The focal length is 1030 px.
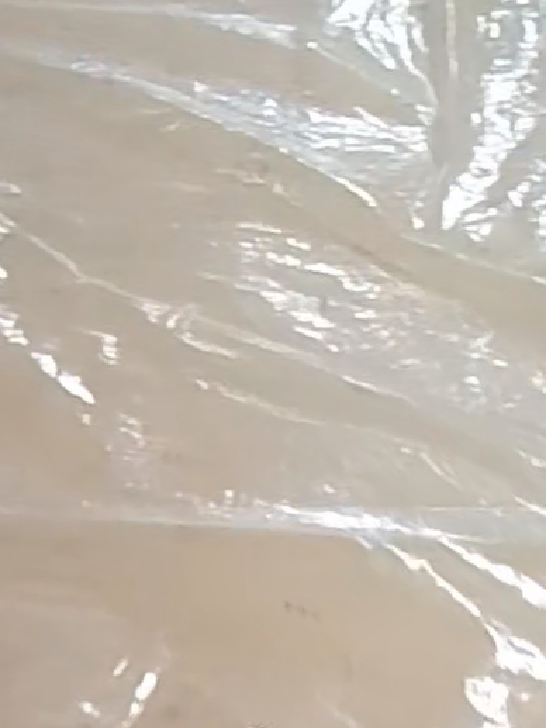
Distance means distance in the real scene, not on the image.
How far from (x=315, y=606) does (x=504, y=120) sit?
0.861 feet

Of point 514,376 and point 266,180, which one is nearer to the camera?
point 514,376

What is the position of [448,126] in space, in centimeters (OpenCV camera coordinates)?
(8.5, -11.6, 49.0)

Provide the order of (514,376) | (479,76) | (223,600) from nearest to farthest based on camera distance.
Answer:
(223,600) < (514,376) < (479,76)

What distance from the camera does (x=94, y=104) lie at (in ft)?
1.678

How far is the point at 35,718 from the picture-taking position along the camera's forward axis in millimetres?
338

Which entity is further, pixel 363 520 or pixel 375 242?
pixel 375 242

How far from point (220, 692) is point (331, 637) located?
3.9cm

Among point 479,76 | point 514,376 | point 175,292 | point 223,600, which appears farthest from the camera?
point 479,76

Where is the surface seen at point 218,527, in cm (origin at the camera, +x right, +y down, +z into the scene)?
(-1.8, 5.6, 36.6)

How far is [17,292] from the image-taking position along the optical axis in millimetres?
447

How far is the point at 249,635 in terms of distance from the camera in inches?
13.72

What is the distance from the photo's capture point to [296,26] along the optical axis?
0.536 metres

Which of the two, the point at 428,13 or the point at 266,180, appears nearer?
the point at 266,180

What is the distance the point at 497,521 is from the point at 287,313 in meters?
0.127

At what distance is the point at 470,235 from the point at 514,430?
9.9 centimetres

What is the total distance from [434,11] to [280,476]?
288mm

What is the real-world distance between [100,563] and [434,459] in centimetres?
12.5

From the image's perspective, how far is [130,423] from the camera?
15.97 inches

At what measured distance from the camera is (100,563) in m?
0.365

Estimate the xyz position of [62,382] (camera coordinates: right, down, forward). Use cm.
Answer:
(-8.3, 0.7, 42.0)

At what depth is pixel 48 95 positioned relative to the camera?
0.520m

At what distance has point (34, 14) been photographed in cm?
56.8
